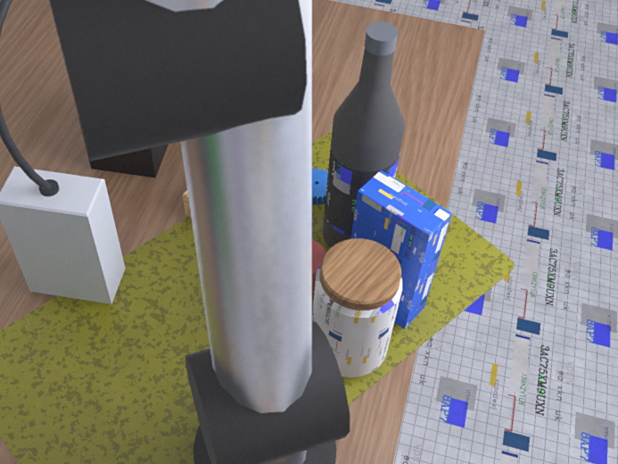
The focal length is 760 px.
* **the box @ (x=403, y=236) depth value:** 30.1 in
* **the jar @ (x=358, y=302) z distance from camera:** 28.2 in
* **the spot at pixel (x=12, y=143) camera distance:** 26.8 in
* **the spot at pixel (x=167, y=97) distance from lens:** 14.4 in
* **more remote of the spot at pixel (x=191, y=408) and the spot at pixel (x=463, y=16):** the spot at pixel (x=463, y=16)
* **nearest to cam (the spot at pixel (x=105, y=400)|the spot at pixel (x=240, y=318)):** the spot at pixel (x=240, y=318)
